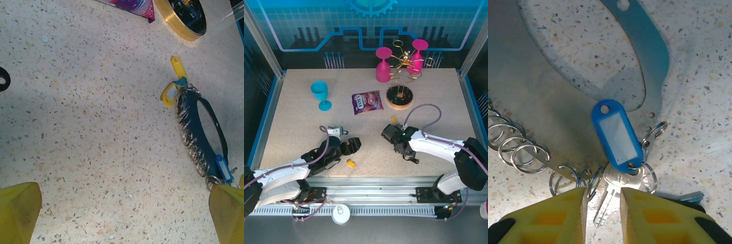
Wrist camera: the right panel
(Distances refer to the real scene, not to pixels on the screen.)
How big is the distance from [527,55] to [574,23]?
0.118 ft

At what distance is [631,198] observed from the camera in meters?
0.079

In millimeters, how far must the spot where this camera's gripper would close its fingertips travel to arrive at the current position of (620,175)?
43

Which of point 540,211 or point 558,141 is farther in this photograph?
point 558,141

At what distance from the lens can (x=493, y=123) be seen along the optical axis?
0.400ft

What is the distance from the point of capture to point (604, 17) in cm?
12.9

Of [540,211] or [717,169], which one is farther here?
[717,169]

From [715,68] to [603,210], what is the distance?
0.125 meters

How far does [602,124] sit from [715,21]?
106mm

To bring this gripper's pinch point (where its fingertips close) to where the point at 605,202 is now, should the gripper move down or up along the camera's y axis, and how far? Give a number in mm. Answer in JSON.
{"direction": "down", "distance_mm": 19}

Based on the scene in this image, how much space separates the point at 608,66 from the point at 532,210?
0.315 feet

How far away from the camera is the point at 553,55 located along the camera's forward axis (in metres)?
0.125

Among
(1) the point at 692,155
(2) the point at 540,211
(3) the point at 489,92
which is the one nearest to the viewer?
(2) the point at 540,211

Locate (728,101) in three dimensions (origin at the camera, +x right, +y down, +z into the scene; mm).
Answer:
(84, -15, 145)

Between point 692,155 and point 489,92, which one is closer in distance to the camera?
point 489,92

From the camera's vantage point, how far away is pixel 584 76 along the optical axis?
5.08 inches

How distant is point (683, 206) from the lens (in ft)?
0.239

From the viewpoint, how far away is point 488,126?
0.122 meters

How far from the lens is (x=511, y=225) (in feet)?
0.194

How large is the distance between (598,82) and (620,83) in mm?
15

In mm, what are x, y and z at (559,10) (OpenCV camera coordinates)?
(-32, -70, 124)

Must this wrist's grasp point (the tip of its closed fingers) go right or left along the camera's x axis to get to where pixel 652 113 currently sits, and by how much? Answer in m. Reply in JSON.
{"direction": "right", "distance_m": 0.031}

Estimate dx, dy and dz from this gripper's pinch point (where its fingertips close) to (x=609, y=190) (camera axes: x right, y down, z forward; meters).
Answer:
(0.003, 0.011, 0.042)

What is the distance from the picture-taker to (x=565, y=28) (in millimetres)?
125

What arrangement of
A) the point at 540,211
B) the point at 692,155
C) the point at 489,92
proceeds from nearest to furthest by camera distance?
1. the point at 540,211
2. the point at 489,92
3. the point at 692,155

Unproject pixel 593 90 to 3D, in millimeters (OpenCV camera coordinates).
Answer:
(-11, -20, 130)
